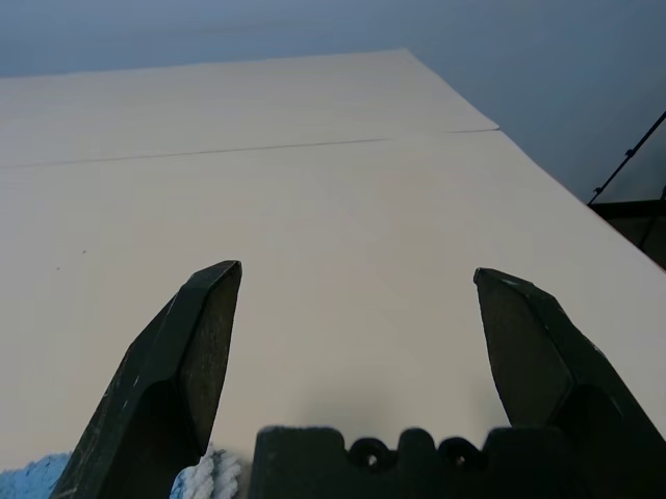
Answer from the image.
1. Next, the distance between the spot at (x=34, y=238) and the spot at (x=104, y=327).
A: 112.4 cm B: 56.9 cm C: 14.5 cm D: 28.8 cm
C
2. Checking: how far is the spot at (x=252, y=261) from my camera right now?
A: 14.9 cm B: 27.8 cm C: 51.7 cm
B
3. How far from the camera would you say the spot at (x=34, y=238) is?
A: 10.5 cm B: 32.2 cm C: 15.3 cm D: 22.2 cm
B
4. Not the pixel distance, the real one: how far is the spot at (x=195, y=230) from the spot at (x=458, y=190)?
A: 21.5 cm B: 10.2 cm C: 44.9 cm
A
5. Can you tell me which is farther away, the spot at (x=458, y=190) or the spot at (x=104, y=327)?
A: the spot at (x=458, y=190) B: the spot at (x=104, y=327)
A
